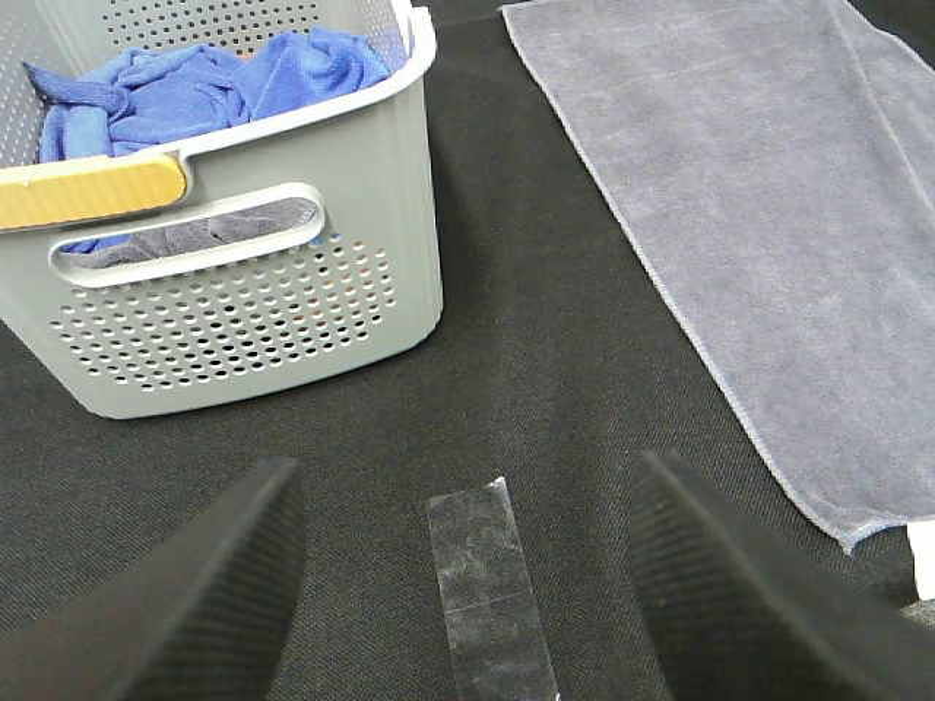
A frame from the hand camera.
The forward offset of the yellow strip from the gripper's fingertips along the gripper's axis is 19.0 centimeters.
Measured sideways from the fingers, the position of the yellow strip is 15.0 centimeters to the left.
